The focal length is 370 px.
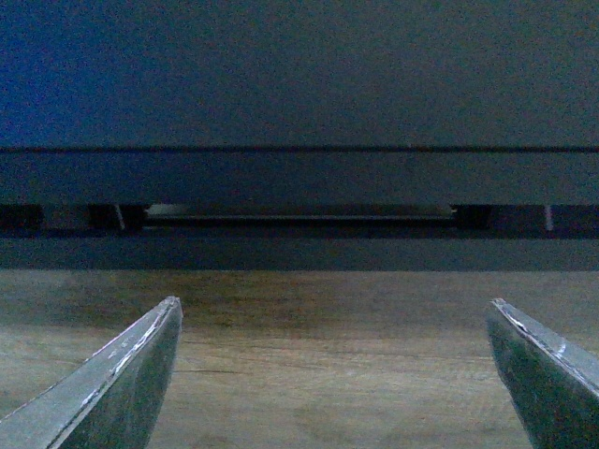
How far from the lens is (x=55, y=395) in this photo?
0.213ft

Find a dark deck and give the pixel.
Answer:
[299,76]

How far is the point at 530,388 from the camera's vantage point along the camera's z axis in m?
0.08

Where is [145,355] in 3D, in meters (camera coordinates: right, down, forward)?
(-0.033, 0.027, 0.080)

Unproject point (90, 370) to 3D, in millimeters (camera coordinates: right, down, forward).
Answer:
(-40, 27, 70)

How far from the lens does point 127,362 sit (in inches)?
2.93

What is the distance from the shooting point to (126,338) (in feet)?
0.26

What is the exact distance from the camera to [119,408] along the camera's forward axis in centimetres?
7.2

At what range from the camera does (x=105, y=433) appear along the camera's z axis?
0.07 meters

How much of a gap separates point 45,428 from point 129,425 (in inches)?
0.81

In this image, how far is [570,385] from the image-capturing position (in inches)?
2.86

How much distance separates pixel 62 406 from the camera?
0.06 meters
